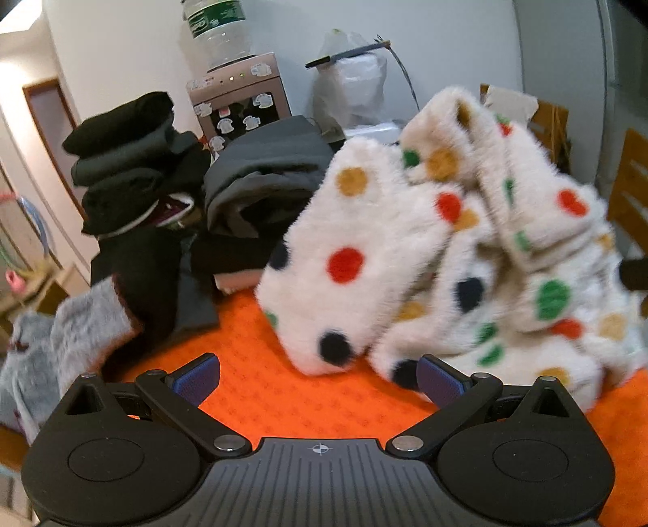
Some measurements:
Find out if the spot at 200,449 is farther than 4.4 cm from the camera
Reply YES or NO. YES
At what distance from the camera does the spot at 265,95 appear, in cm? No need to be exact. Close to 75 cm.
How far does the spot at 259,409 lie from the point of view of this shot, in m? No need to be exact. The spot at 259,409 sits about 0.32 m away.
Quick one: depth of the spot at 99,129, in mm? It's 360 mm away.
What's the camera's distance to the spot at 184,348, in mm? 412 mm.
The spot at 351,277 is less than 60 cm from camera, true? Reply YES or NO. YES
